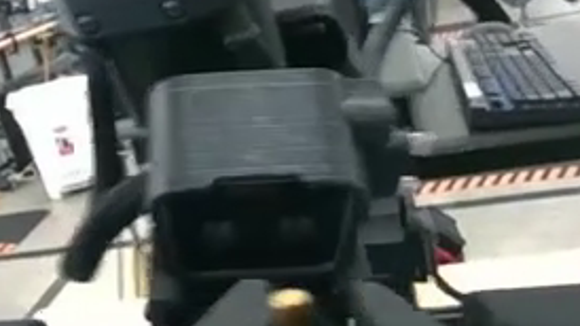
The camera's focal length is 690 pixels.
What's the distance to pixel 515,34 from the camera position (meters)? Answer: 1.22 m
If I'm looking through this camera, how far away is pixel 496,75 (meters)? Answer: 0.99 m
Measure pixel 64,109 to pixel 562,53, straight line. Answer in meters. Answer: 2.94 m
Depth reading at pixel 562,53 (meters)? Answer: 1.09 m
